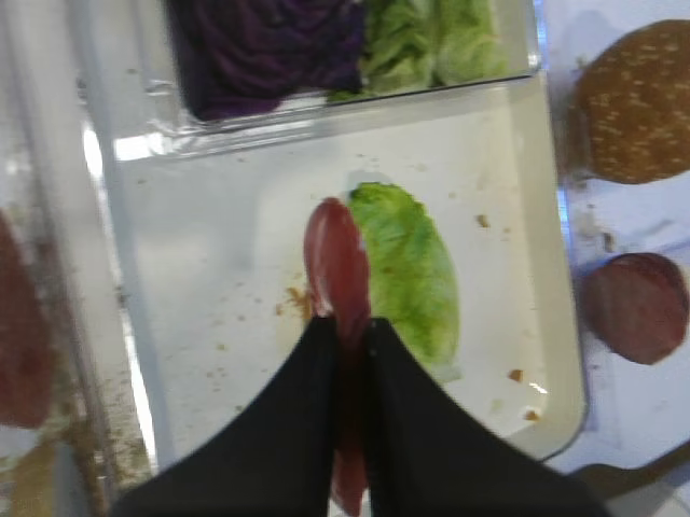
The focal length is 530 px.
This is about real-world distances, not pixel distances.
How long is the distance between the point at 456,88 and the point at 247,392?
0.656 feet

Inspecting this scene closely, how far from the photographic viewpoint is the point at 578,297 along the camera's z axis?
33.4 cm

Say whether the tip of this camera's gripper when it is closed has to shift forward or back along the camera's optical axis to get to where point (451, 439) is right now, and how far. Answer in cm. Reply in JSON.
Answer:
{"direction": "back", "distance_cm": 5.2}

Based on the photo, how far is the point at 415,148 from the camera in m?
0.311

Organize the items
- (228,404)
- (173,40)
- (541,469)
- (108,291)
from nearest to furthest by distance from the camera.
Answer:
(541,469) → (173,40) → (108,291) → (228,404)

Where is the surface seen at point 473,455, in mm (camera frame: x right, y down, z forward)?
(16, 27, 65)

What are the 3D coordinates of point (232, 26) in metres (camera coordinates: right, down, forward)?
(-0.052, -0.095, 0.242)

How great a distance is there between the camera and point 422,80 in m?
0.291

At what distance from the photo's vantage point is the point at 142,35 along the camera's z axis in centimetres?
25.5

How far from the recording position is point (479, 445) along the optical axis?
0.068m

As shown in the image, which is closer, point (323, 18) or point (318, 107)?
point (323, 18)

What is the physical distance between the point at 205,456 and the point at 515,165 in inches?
12.13

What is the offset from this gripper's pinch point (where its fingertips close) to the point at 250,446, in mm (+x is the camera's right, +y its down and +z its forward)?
(-13, -1, -53)

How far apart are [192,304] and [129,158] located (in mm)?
77

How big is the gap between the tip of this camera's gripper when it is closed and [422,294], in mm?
162

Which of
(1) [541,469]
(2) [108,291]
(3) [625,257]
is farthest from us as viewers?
(3) [625,257]

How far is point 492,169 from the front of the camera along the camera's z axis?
0.331 meters

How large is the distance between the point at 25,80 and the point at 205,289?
0.408ft

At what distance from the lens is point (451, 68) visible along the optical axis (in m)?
0.293

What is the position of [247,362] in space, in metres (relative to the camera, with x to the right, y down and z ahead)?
(-0.052, 0.067, 0.276)

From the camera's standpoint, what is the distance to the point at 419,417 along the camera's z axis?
7.6cm

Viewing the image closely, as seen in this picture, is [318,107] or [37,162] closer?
[37,162]

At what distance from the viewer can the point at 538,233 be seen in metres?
0.336

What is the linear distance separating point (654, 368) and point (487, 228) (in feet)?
0.602

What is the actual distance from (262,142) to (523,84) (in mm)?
166

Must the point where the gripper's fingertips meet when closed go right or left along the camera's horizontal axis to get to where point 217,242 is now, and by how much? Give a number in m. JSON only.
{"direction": "left", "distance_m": 0.067}
